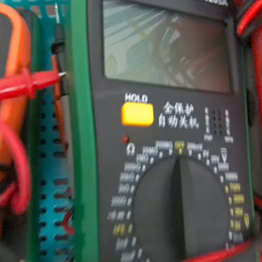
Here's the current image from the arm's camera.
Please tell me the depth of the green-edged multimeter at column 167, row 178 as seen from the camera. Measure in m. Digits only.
0.116

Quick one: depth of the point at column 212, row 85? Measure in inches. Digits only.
5.4

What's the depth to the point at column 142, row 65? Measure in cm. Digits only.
12.4

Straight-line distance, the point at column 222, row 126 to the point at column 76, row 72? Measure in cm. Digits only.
6.7

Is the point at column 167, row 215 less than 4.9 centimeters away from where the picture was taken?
No.

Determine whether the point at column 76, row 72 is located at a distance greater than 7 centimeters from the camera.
Yes.

